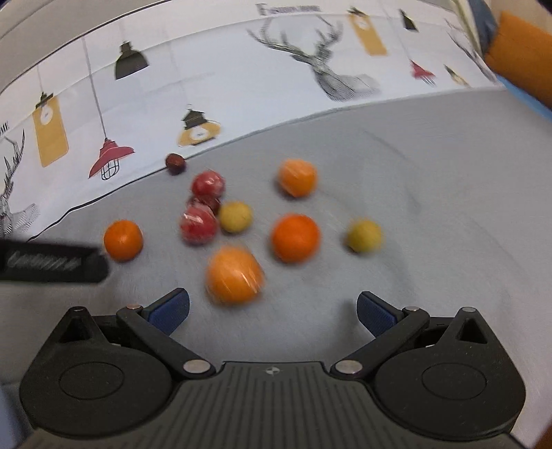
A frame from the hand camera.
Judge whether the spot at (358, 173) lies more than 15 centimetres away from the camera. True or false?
True
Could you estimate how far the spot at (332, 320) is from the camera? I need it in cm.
16 centimetres
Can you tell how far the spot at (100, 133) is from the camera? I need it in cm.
31 centimetres
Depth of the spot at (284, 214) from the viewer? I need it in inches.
9 inches
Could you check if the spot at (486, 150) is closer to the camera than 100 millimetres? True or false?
False
